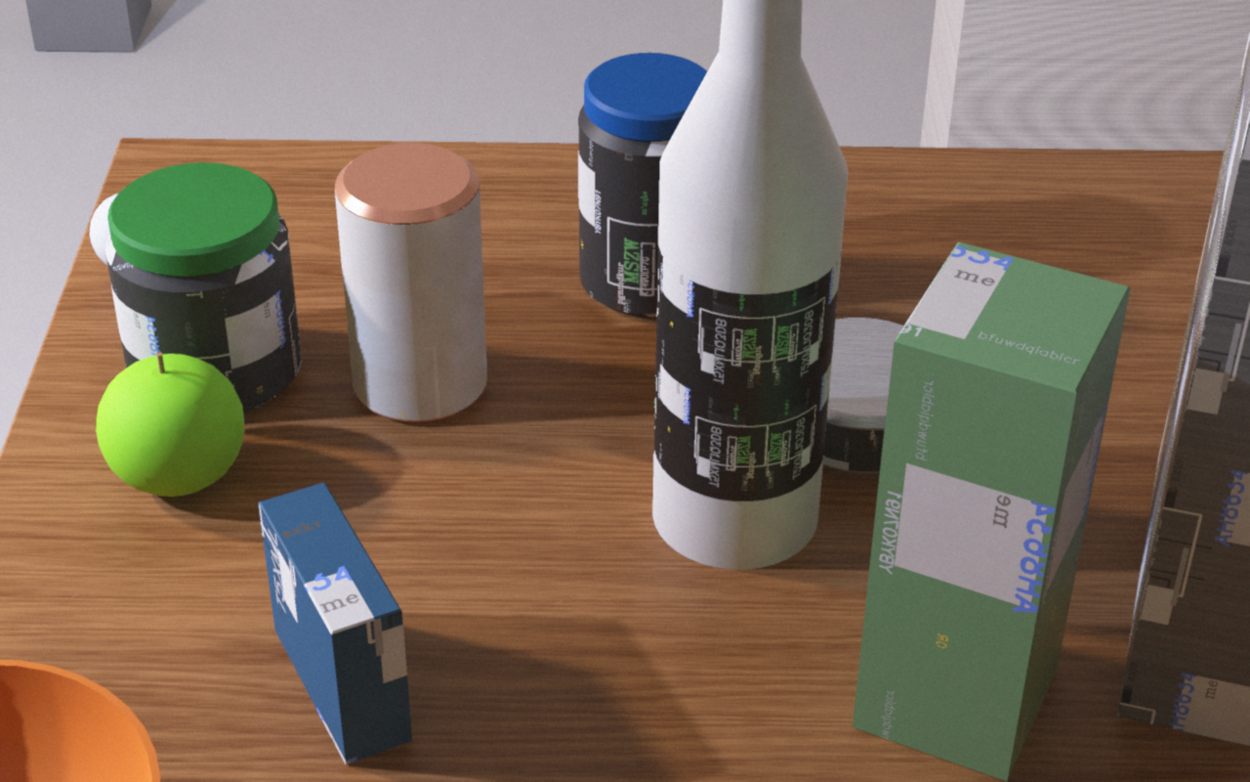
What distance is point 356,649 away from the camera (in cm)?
80.4

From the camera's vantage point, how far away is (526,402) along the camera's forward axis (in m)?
1.02

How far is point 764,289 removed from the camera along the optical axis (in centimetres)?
83.8

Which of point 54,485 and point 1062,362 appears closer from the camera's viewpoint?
point 1062,362

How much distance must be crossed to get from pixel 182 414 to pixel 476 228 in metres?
0.16

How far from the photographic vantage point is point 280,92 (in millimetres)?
2813

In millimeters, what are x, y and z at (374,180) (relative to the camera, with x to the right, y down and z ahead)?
(-114, -96, 956)

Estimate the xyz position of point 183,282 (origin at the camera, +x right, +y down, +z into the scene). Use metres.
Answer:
(-0.203, -0.050, 0.960)

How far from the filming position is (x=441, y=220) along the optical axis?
940 millimetres

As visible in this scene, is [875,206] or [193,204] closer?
[193,204]

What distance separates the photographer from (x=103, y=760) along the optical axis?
2.624 ft

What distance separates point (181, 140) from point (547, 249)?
0.24 metres

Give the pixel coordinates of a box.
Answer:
[337, 622]

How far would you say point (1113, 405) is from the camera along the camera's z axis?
40.41 inches

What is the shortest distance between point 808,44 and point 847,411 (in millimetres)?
2031

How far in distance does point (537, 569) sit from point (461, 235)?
15.6 cm

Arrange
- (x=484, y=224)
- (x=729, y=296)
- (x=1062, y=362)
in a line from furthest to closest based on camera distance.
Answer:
1. (x=484, y=224)
2. (x=729, y=296)
3. (x=1062, y=362)

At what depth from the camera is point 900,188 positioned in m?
1.18
